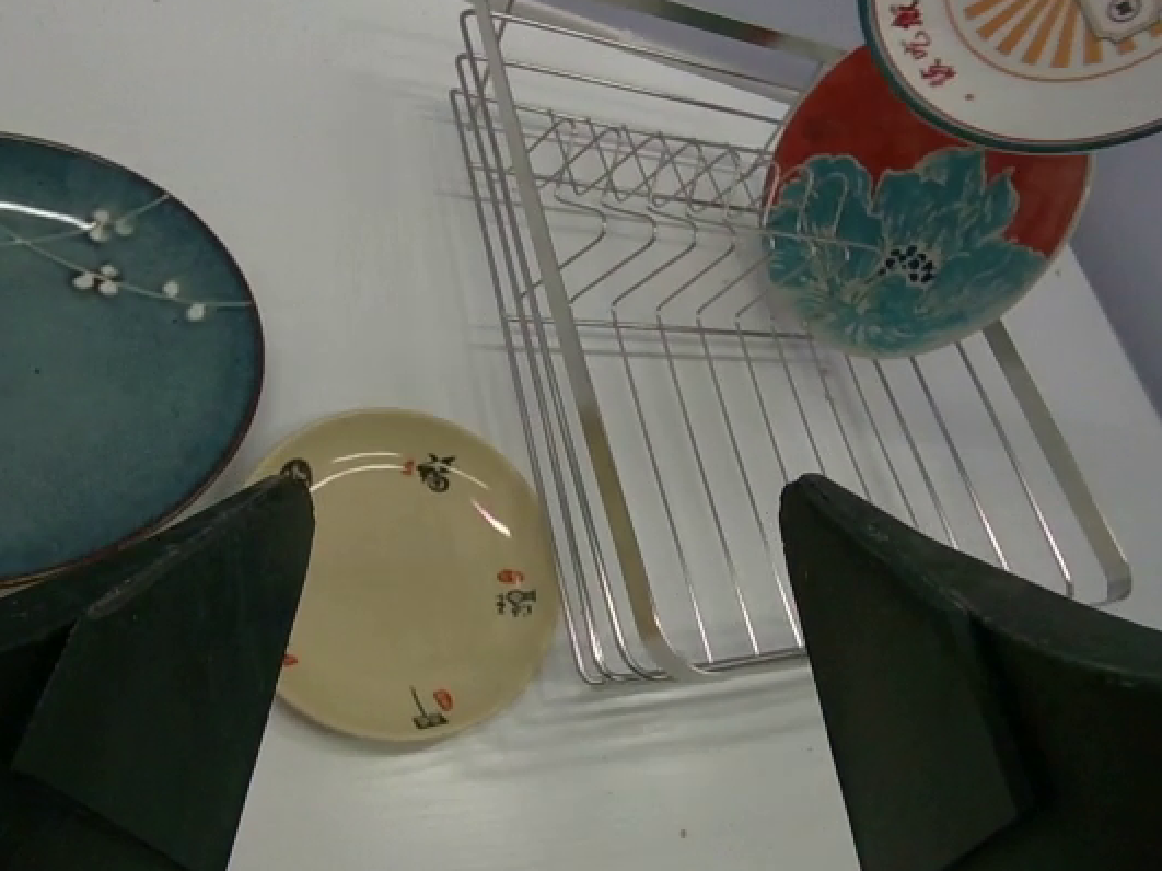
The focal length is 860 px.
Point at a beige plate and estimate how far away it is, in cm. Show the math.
Pixel: (425, 622)
Endpoints: (392, 412), (429, 738)
Span in pixels = √((429 − 392)² + (738 − 412)²) = 328 px
Actual span ≈ 15.0 cm
Distance = focal length × actual span / span in pixels = 860 × 15.0 / 328 = 39.3 cm
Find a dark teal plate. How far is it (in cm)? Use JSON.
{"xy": [71, 329], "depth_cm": 36.5}
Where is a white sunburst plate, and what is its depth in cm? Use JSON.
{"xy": [1062, 5], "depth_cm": 39.4}
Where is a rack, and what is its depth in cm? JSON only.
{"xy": [677, 395], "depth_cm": 52.0}
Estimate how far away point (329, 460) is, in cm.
39.6
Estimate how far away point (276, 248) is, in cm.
44.1
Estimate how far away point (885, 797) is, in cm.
10.4
